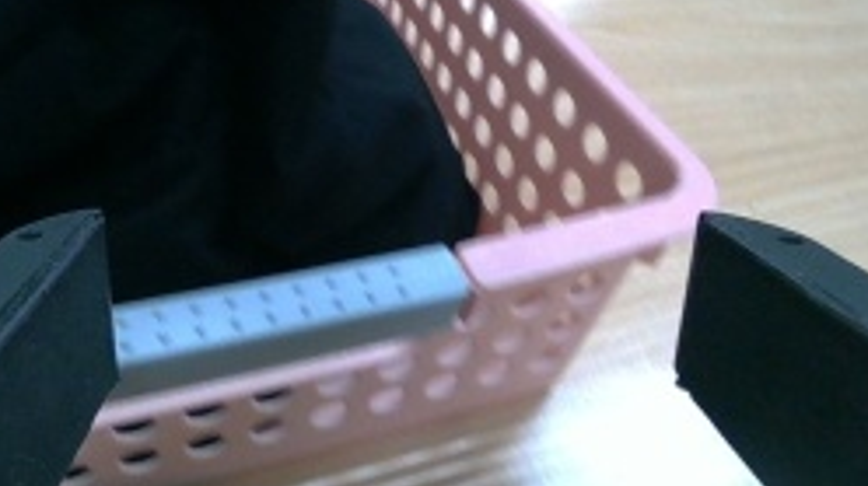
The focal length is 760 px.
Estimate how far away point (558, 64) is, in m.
0.202
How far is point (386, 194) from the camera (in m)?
0.192
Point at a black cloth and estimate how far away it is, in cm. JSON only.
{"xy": [99, 15], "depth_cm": 13.9}
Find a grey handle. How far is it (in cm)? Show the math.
Pixel: (292, 309)
Edges: (274, 278), (292, 360)
Apparent span = sqrt((292 - 274)^2 + (360 - 278)^2) = 84 px
Actual span ≈ 1.4 cm
Distance from the camera = focal length * actual span / apparent span = 760 * 1.4 / 84 = 12.7 cm
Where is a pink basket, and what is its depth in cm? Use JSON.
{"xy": [572, 159], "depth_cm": 20.0}
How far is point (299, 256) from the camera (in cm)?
18.9
